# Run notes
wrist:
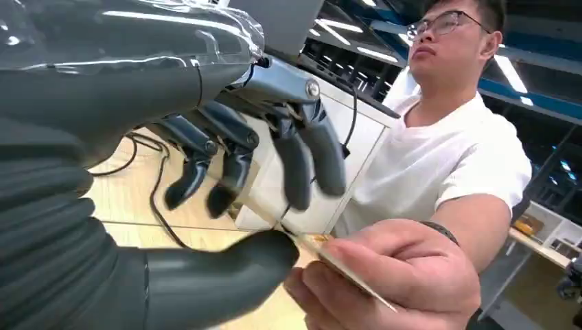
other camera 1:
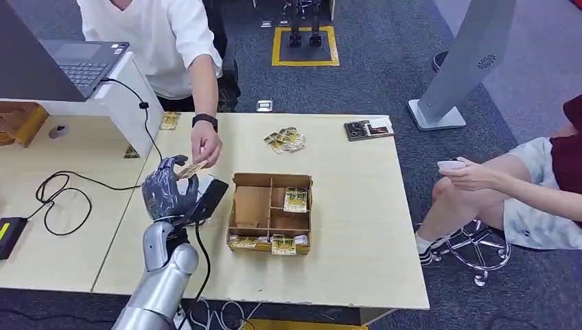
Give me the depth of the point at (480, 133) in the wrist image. 59.6 centimeters or so.
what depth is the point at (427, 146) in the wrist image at The depth is 64.5 centimeters.
